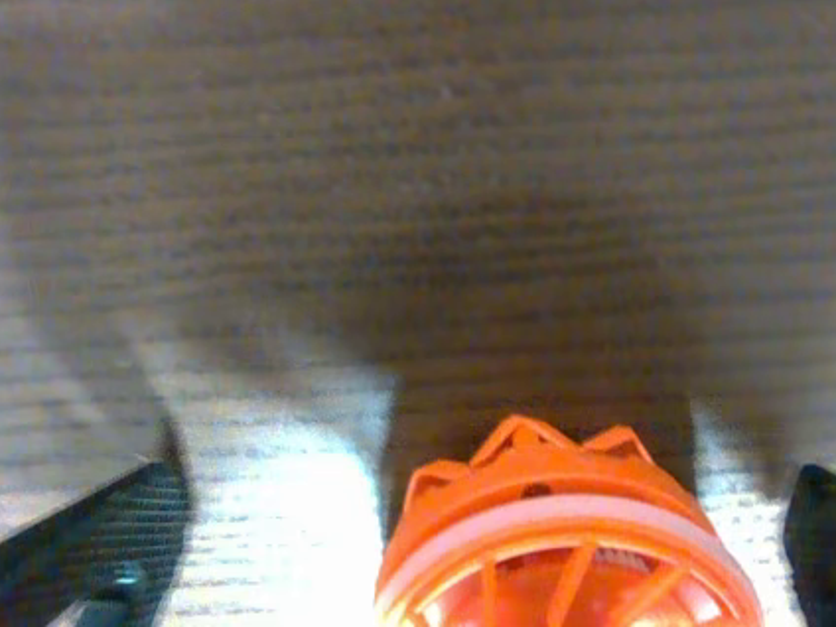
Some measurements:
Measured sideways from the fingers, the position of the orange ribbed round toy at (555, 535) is 1.1 cm right.
